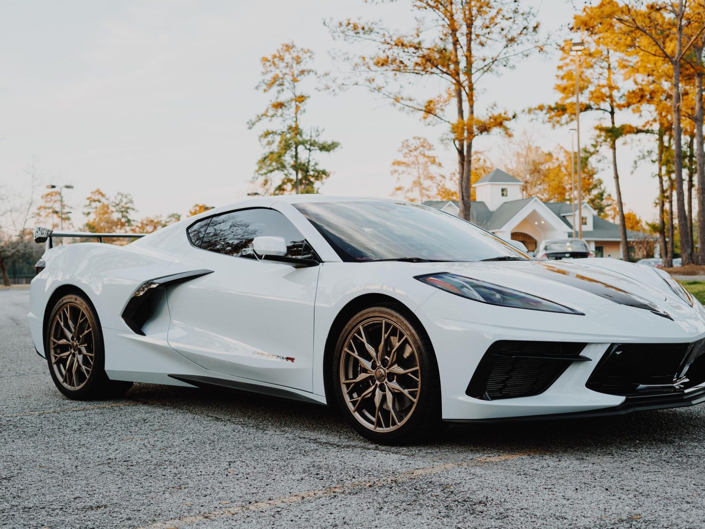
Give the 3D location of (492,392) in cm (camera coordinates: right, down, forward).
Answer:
(65, 59, 338)

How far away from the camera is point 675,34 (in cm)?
2431

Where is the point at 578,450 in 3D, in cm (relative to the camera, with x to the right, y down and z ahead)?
(108, 89, 348)

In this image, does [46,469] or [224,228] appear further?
[224,228]

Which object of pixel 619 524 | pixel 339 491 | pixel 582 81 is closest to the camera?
pixel 619 524

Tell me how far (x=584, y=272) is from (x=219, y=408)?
2.47m

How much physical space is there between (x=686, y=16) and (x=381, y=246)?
24216 mm

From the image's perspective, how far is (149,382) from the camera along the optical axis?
4.96 meters

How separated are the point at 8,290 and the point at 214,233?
36432mm

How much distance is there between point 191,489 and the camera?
9.97ft

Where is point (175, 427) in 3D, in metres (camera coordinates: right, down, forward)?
(-1.03, 0.95, 4.28)

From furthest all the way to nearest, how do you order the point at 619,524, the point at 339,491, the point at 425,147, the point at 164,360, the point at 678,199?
the point at 425,147 > the point at 678,199 > the point at 164,360 > the point at 339,491 > the point at 619,524

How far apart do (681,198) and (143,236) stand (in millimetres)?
23216

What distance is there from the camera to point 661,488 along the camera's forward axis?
286cm

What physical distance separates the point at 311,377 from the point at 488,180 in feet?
205

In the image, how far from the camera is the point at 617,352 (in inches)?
130

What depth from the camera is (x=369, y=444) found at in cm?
373

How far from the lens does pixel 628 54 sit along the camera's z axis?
25.8 metres

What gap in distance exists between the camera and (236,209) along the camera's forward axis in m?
4.89

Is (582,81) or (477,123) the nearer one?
(477,123)

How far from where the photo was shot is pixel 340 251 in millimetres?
4096

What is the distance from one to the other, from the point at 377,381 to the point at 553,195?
226 ft

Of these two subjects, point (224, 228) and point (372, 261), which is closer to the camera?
point (372, 261)
